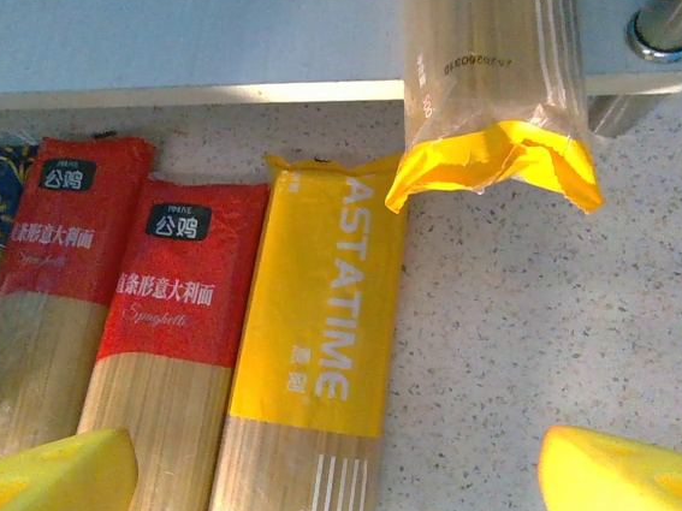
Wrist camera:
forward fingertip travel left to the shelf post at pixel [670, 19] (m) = 0.149
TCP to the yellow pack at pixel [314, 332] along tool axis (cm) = 12.7
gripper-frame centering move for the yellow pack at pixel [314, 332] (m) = 0.009 to the left / 0.055 down
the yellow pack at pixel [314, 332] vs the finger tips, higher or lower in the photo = higher
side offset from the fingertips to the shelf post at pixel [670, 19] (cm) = 13.7 to the right
